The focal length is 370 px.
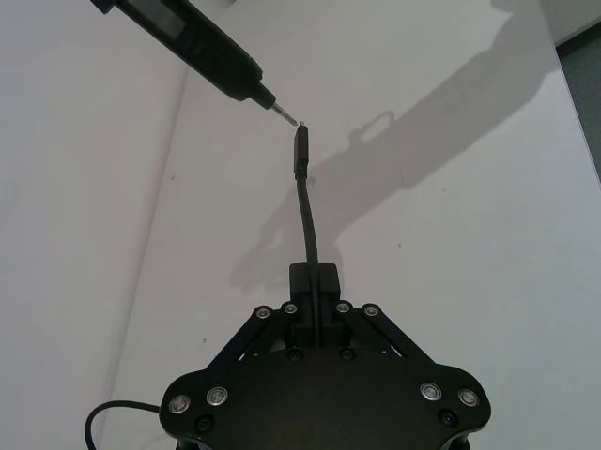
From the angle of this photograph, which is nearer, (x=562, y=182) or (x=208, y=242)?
(x=562, y=182)

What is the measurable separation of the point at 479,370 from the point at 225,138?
1.659ft

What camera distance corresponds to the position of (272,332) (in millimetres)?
145

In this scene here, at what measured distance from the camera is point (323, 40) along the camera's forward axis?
523 millimetres

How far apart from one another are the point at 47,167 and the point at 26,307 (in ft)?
0.693

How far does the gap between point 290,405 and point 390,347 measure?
0.169 ft

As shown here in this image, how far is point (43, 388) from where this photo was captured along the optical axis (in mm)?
444

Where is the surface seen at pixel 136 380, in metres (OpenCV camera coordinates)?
(-0.200, 0.189, 0.451)

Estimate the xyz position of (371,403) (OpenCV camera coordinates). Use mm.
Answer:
(20, 50, 103)

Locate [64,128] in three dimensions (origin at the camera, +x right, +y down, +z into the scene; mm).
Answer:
(-377, -157, 587)

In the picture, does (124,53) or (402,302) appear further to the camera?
(124,53)

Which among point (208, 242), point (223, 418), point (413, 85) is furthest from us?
point (208, 242)

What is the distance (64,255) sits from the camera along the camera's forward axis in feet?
1.716

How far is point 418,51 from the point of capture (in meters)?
0.389

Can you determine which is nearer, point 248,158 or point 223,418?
point 223,418

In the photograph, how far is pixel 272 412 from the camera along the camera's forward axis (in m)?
0.101

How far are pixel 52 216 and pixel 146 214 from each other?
0.158 metres

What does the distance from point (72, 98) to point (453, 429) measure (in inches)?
27.94

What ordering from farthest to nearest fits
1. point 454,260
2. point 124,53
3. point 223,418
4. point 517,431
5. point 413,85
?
point 124,53
point 413,85
point 454,260
point 517,431
point 223,418

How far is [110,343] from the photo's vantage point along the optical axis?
0.527 metres

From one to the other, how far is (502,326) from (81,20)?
31.00 inches

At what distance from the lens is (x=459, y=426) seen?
3.89 inches

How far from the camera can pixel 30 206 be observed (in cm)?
50.9
